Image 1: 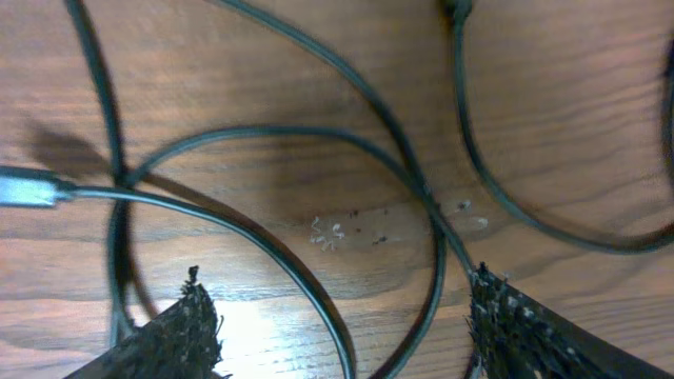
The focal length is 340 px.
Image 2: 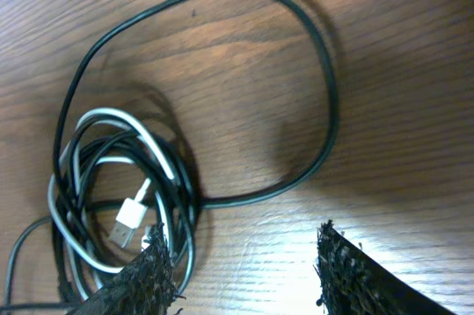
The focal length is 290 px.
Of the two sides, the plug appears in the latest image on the left.
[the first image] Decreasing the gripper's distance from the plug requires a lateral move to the left.
